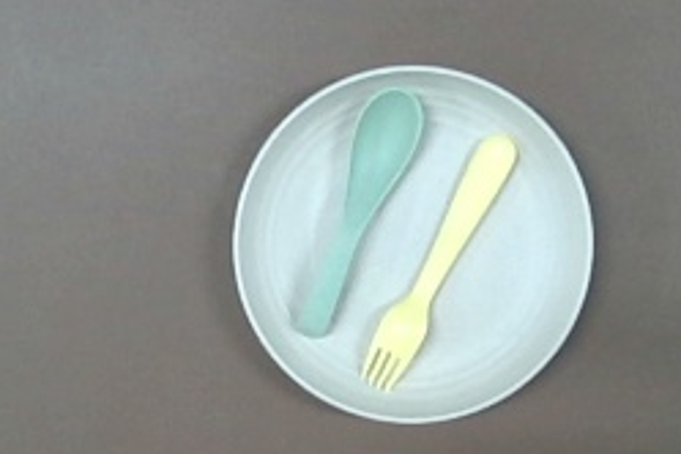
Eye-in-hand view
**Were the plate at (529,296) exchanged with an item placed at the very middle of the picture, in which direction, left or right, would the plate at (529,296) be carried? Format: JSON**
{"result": "left"}

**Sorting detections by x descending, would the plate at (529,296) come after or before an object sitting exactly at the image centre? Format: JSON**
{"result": "before"}

